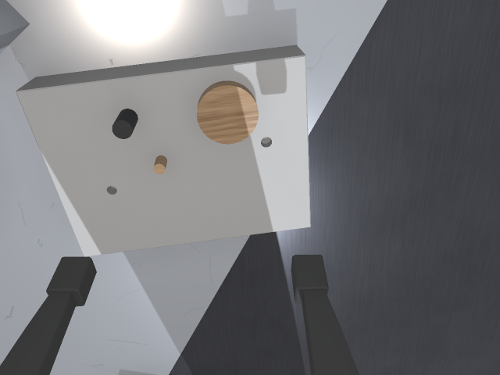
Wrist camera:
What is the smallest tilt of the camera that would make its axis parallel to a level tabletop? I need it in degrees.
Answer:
59
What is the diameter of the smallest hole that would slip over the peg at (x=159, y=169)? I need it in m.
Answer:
0.005
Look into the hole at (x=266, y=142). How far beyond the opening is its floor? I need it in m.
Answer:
0.004
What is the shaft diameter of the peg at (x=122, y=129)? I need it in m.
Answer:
0.008
